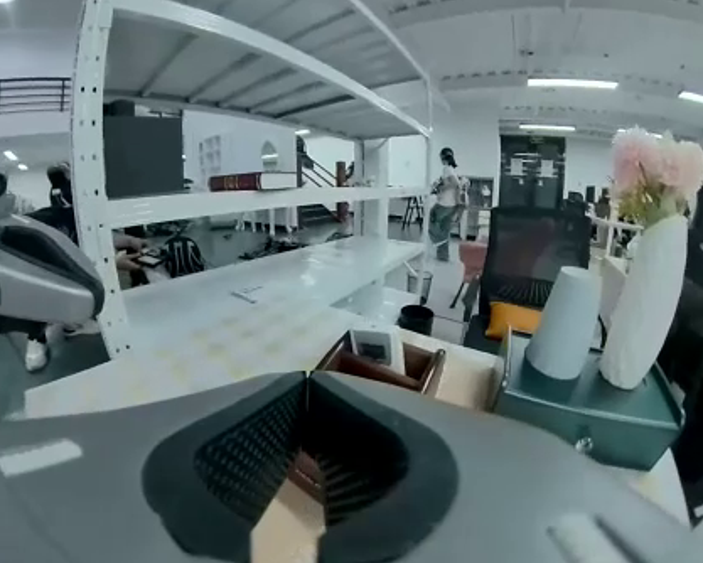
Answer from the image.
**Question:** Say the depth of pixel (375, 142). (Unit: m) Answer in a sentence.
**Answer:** Pixel (375, 142) is at a depth of 1.913 metres.

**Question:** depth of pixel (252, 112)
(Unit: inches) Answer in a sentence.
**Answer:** The camera sees pixel (252, 112) at a depth of 41.6 inches.

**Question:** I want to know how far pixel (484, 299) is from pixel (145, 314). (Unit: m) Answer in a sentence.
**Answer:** The real-world distance between pixel (484, 299) and pixel (145, 314) is approximately 1.354 metres.

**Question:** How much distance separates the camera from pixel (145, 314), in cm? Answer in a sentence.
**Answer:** The camera is separated from pixel (145, 314) by 64.9 centimetres.

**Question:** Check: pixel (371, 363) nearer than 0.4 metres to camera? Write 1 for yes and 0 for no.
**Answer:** 1

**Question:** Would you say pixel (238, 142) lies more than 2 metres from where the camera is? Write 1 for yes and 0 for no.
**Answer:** 1

